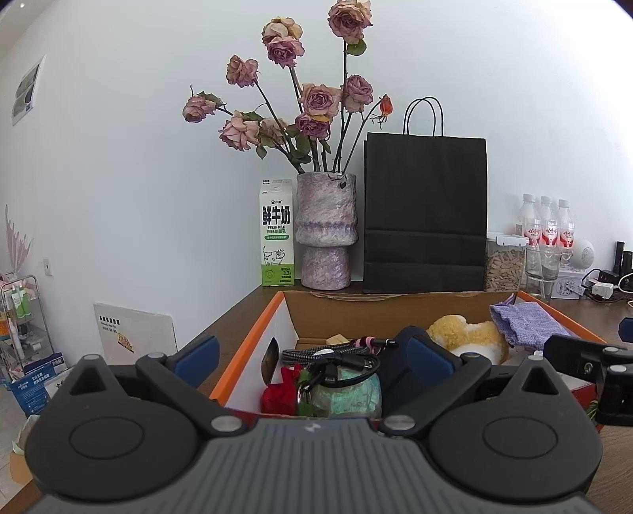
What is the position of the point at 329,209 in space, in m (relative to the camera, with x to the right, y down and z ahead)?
(0.030, -0.108, 0.569)

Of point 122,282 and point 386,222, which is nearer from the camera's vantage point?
point 386,222

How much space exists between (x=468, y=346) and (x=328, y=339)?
0.559ft

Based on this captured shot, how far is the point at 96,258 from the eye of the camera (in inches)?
34.24

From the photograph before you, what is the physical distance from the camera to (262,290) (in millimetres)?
620

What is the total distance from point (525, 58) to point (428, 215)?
590 millimetres

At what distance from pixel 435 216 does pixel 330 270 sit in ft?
0.790

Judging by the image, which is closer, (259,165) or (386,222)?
(386,222)

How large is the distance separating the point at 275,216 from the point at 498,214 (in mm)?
530

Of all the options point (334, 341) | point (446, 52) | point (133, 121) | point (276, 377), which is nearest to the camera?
point (276, 377)

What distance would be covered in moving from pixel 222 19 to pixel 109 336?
1.184m

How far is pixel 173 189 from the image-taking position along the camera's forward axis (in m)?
0.754

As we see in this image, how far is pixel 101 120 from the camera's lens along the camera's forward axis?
2.491 ft

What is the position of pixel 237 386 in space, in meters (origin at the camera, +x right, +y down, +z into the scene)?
(-0.050, 0.079, 0.178)

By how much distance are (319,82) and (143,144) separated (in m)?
0.556

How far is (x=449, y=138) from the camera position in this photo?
51.4 cm

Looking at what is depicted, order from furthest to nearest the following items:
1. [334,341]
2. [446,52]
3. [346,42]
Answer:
[446,52]
[346,42]
[334,341]

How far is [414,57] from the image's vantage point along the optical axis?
22.40 inches

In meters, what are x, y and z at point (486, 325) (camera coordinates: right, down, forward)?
(0.176, 0.063, 0.261)

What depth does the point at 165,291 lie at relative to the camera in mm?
826

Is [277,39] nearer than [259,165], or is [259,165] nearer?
[277,39]

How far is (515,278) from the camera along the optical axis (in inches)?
20.99

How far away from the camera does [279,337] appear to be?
11.85 inches
